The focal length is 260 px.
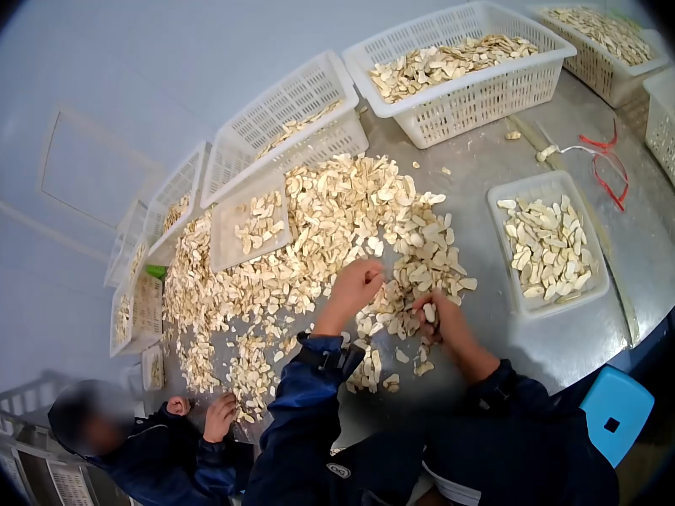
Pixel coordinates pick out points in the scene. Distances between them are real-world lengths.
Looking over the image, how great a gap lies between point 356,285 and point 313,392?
7.68 inches

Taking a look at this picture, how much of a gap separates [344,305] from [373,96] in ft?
1.402

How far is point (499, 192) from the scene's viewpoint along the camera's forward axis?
1.436 feet

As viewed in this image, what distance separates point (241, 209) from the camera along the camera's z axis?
681mm

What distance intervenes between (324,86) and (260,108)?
0.251 m

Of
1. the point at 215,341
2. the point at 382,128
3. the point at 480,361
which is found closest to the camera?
the point at 480,361

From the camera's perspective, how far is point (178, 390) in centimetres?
79.6

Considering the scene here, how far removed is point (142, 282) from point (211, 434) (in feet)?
2.846

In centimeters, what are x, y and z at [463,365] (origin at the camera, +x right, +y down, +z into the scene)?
(19.1, 17.1, 33.2)

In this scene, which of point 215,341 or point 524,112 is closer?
point 524,112

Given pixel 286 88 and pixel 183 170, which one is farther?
pixel 183 170

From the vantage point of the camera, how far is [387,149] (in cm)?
64.3

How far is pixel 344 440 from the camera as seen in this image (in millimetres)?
428

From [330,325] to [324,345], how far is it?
0.037 metres

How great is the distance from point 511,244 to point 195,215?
915 mm

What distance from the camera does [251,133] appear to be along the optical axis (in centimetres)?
90.6

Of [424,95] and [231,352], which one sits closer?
[424,95]

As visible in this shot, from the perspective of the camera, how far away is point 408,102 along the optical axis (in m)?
0.429

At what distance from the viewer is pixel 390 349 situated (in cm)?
47.7

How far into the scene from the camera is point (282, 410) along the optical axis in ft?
1.166

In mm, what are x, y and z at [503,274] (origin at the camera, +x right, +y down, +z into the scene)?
(306, 40, 405)

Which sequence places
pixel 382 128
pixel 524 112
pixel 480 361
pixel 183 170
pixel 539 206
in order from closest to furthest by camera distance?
pixel 480 361 → pixel 539 206 → pixel 524 112 → pixel 382 128 → pixel 183 170

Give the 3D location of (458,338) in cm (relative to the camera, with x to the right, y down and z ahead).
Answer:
(18.1, 12.8, 34.0)
